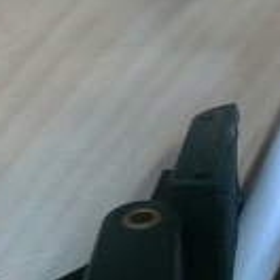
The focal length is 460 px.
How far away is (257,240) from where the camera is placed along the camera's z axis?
0.095m

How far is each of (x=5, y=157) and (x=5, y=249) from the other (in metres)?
0.022

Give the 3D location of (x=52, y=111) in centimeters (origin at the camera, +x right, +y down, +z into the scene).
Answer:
(-2.1, -0.7, 12.6)

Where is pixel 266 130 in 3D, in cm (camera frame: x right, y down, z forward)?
(3.1, -0.2, 11.2)

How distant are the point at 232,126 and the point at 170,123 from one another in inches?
1.27

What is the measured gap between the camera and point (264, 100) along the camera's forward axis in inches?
4.51

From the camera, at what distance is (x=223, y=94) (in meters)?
0.117

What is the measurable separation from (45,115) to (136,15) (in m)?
0.036

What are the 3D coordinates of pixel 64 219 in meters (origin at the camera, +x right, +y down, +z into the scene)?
(-0.017, 0.019, 0.116)

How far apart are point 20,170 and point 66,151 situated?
0.012 metres

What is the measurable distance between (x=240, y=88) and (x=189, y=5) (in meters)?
0.029

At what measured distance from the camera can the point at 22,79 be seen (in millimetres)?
131

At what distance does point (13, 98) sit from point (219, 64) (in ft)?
0.176

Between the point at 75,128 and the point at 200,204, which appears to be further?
the point at 75,128

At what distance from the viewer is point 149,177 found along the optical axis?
11.5cm

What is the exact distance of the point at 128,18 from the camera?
0.131 meters

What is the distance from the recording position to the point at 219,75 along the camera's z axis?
119 mm

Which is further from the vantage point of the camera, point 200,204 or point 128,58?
point 128,58

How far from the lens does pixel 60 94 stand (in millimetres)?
127

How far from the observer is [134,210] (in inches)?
2.90
